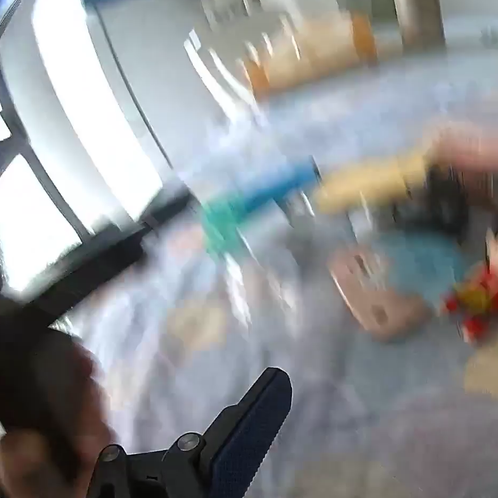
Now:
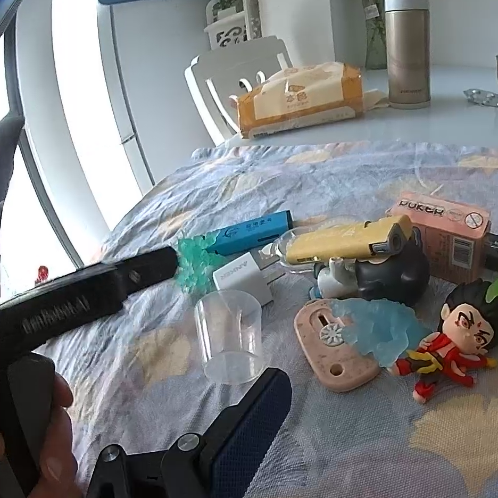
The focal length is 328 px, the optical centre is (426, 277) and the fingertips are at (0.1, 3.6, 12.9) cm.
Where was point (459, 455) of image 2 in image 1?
out of view
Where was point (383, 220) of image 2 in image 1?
[415, 158]
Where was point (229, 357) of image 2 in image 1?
[266, 310]
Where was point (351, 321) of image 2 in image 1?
[392, 262]
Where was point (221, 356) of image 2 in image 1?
[258, 310]
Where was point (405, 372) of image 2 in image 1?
[453, 309]
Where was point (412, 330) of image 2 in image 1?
[457, 264]
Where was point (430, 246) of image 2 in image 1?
[468, 180]
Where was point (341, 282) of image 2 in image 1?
[378, 225]
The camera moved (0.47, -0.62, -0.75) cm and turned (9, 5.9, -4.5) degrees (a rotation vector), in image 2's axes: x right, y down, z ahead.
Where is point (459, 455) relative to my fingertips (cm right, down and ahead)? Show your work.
Match in image 1: out of view, so can't triangulate
Depth by eye: about 12.4 cm
Right of the camera: about 1.4 cm
Down from the camera: about 7.6 cm
From the fingertips = (right, down, depth) - fingertips = (1.4, 7.6, 12.4) - (0.1, 3.6, 12.9) = (1.3, 4.0, -0.5) cm
Between the fingers? no
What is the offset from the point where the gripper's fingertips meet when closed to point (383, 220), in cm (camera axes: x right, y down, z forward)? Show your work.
Match in image 1: (415, 158)
Lens distortion: too large to triangulate
Depth by eye: about 16.0 cm
Right of the camera = (x - centre x) * depth / focal length = (383 - 426) * 16.0 / 328 = -2.1 cm
Down from the camera = (y - centre y) * depth / focal length = (220 - 277) * 16.0 / 328 = -2.8 cm
From the fingertips = (right, down, depth) - fingertips = (-2.1, -2.8, 16.0) - (0.1, 3.6, 12.9) = (-2.2, -6.4, 3.1) cm
Between the fingers? no
